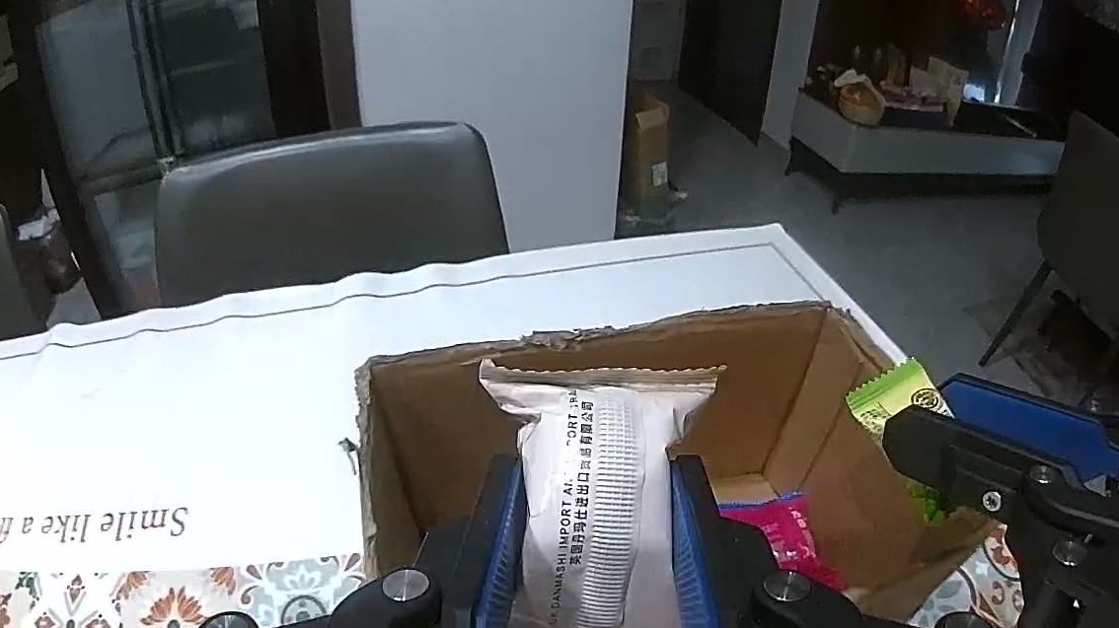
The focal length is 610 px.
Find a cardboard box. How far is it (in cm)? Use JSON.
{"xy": [642, 189], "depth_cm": 150.9}
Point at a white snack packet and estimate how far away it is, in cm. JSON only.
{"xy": [599, 598], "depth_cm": 10.2}
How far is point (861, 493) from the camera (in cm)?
28.4
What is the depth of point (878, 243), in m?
2.08
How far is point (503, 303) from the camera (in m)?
0.53
